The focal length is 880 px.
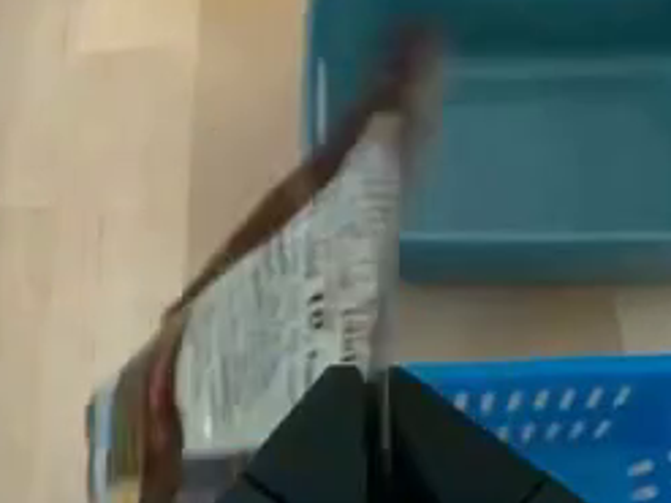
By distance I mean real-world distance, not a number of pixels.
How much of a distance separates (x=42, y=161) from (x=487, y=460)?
0.272m

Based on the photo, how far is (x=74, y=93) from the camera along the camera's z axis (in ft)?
1.077

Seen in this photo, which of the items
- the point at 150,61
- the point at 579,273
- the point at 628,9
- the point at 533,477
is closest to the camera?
the point at 533,477

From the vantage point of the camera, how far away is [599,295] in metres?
0.290

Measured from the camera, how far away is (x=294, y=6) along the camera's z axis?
1.117 feet

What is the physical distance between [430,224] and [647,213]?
71 mm

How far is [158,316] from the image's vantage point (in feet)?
0.960

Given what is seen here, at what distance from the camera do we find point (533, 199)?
0.990 feet

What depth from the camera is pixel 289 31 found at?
0.336 m

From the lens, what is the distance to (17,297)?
0.974ft

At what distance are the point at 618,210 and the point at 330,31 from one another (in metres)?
0.113

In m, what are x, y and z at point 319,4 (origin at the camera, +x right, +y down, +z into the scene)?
(-0.005, -0.075, 0.267)

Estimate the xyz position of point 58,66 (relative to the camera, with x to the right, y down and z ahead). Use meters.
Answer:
(-0.107, -0.072, 0.333)

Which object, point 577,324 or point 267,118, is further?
point 267,118

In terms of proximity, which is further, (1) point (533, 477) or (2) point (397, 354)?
(2) point (397, 354)

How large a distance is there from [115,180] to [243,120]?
5.1 centimetres

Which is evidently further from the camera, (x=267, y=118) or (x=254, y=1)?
(x=254, y=1)

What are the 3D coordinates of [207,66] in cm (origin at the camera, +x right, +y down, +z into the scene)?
(-4.9, -7.0, 33.1)

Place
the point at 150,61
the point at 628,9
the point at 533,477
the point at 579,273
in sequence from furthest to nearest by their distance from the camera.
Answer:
the point at 150,61 > the point at 628,9 > the point at 579,273 > the point at 533,477

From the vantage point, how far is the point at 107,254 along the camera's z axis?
30.2 centimetres

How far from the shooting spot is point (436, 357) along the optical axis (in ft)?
0.933

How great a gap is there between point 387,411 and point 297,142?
23.3 cm

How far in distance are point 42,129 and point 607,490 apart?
0.230 metres
